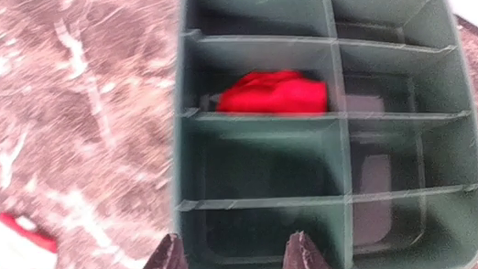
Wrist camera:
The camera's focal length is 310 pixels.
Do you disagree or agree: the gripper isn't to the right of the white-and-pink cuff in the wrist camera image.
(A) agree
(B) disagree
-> B
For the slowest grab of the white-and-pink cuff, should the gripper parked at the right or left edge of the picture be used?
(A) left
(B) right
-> B
